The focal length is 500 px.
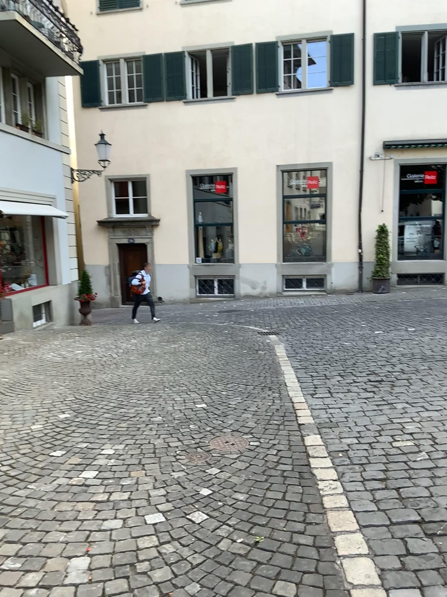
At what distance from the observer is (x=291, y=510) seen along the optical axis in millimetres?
2729

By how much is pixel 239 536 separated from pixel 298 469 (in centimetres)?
88

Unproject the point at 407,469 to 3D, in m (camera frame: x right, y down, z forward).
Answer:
(1.17, 1.10, 3.16)

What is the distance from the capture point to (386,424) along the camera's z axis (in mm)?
3963

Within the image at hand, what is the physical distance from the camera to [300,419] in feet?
13.8

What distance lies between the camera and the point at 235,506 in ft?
9.14

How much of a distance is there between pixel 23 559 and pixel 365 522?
1.69 meters

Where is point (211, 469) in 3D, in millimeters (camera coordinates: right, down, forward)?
(-83, 1137, 3281)

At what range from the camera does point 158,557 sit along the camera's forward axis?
231 cm

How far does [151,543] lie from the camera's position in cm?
242

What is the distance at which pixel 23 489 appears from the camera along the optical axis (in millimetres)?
3039

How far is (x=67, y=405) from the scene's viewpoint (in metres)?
4.74

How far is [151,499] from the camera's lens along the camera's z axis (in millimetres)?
2867

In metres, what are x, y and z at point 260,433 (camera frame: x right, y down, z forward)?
(0.29, 1.08, 3.91)
